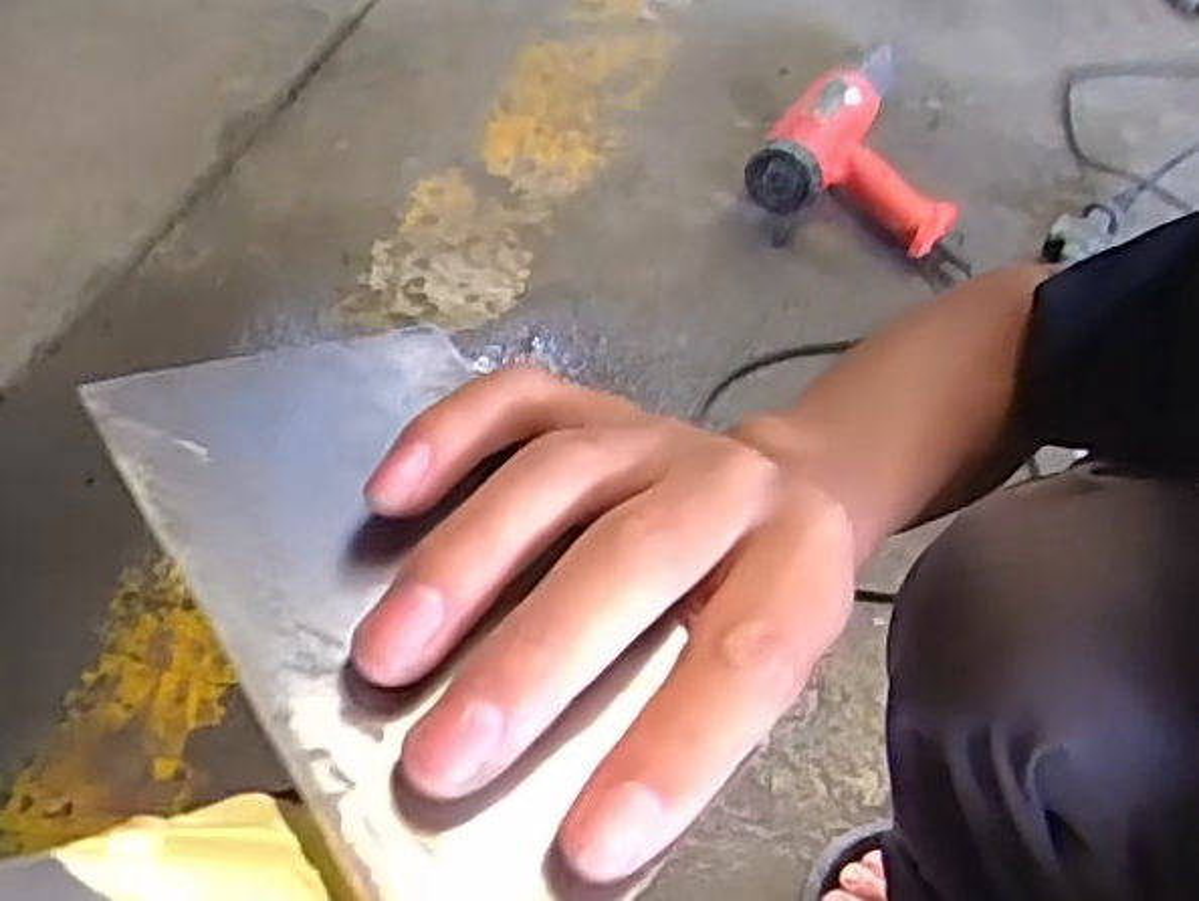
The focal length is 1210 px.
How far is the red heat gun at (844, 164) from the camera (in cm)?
114.3
